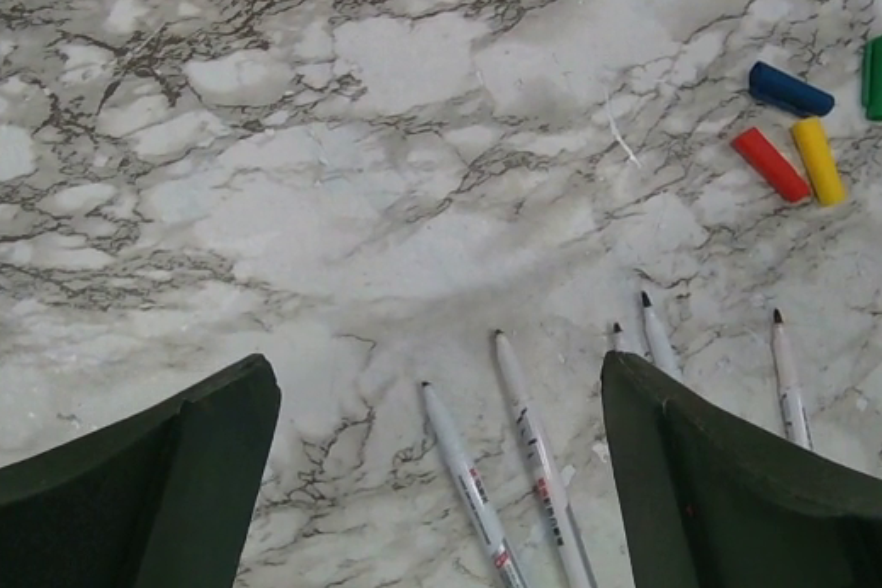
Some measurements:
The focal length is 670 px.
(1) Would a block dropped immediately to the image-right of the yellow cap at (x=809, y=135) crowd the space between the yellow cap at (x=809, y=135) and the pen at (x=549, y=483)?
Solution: no
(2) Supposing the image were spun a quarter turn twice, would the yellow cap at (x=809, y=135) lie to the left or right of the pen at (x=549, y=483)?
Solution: left
